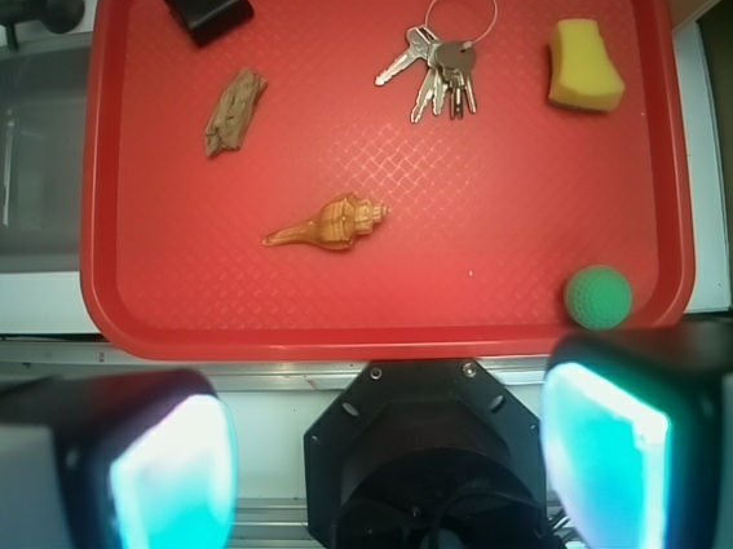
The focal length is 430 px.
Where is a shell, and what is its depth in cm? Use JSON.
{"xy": [330, 224], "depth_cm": 25.6}
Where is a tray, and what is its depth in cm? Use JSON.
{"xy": [105, 253], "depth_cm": 27.2}
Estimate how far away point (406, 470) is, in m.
0.19
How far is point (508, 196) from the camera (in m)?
0.28
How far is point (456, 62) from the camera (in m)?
0.28
